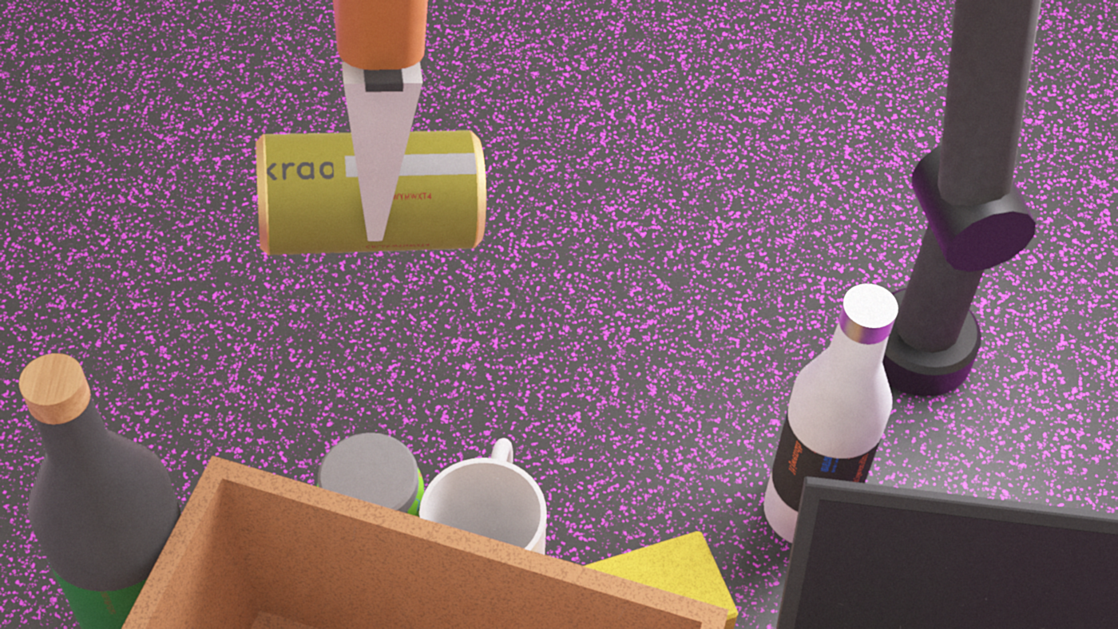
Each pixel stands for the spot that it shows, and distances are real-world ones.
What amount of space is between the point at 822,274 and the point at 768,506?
0.22 meters

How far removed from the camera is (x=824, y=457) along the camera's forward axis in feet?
3.21

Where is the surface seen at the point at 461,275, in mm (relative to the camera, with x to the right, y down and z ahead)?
(-72, -29, 1196)

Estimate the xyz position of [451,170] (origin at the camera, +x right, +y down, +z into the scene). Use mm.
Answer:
(-58, -78, 865)

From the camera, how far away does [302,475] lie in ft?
3.58

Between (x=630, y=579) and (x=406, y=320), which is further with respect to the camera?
(x=406, y=320)

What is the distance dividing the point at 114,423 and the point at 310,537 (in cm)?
26.0

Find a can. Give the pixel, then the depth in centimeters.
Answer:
(331, 199), 85.3 centimeters

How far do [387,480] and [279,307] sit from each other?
25.1 centimetres

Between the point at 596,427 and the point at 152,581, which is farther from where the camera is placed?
the point at 596,427

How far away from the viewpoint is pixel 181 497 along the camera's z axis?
107.8 cm

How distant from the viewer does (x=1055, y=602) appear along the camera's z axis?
887mm

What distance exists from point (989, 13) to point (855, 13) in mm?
527

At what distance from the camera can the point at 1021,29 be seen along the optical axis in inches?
34.16

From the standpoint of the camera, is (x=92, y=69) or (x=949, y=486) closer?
(x=949, y=486)

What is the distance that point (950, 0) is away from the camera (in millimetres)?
1388

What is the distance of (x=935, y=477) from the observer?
1.10 meters

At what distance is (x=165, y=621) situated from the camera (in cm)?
86.6
